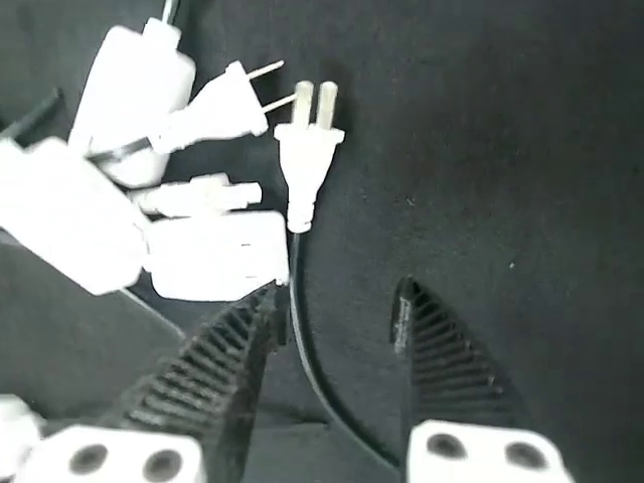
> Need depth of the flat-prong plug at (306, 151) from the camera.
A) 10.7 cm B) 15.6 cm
B
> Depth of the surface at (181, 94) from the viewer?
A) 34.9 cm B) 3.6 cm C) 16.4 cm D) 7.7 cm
C
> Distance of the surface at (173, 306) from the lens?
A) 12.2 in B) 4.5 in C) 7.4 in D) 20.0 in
C
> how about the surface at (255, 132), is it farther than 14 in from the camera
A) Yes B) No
B
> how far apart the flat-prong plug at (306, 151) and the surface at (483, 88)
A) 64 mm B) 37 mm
A
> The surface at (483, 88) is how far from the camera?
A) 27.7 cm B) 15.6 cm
B
